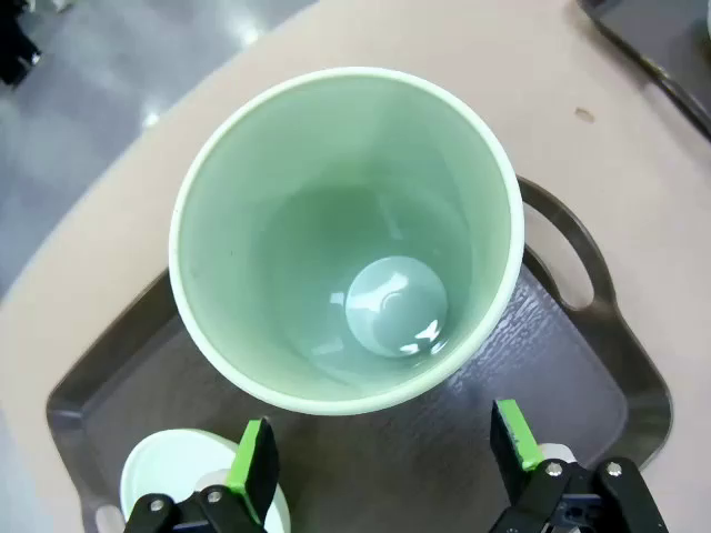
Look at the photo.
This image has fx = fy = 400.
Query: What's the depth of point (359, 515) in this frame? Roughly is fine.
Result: 22 centimetres
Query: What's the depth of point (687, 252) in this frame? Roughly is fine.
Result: 24 centimetres
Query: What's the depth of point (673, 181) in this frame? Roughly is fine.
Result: 25 centimetres
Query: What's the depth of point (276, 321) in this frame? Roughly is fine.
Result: 14 centimetres
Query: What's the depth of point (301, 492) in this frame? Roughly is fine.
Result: 23 centimetres
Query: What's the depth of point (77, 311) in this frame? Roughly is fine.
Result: 27 centimetres
